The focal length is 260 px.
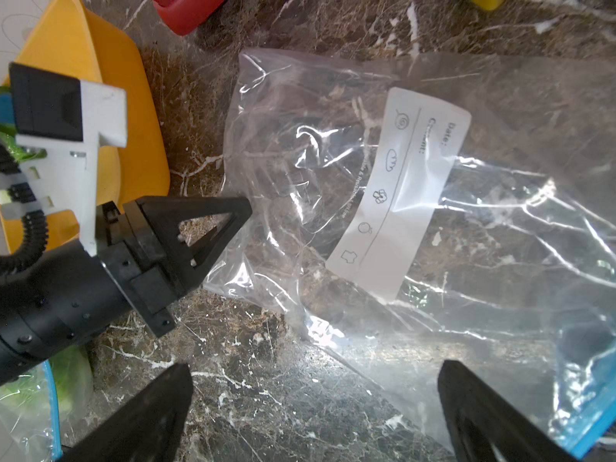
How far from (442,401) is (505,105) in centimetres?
18.6

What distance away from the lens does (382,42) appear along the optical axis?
210 millimetres

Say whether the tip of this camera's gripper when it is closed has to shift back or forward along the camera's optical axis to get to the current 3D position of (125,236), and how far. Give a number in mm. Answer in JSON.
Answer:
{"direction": "forward", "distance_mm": 56}

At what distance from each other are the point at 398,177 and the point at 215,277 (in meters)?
0.238

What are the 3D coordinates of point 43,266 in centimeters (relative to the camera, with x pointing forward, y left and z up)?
(15.8, 15.8, -2.0)

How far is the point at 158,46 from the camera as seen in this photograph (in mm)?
331

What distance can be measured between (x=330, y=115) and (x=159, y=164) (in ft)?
0.718

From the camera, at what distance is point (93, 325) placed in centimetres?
16.5

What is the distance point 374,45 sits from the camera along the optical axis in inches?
8.39

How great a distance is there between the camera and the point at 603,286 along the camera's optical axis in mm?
162

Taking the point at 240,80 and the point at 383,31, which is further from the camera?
the point at 240,80

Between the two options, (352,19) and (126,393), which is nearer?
(352,19)

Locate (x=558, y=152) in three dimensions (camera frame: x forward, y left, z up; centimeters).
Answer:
(16.6, -16.6, 4.8)

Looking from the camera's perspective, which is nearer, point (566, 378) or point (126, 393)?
point (566, 378)

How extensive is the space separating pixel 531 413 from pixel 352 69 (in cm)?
28.8

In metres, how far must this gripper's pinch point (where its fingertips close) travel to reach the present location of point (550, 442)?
0.065

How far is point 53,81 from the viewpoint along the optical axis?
0.429ft

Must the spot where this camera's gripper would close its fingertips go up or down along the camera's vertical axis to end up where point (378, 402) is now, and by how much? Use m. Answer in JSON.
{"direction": "down", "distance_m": 0.099}

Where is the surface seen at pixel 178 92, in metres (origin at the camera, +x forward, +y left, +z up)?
(0.322, 0.160, 0.160)

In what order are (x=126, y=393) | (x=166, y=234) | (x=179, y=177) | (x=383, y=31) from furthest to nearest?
(x=126, y=393) → (x=179, y=177) → (x=383, y=31) → (x=166, y=234)

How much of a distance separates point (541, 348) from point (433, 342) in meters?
0.071

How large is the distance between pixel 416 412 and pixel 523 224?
0.558 feet

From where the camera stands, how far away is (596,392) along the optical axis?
0.169m

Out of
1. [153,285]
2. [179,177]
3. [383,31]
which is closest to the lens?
[153,285]

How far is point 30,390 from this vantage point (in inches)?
15.16

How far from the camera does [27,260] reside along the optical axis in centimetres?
14.8

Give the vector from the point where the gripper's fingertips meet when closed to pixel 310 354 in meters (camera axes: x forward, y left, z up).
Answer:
(0.174, 0.000, -0.070)
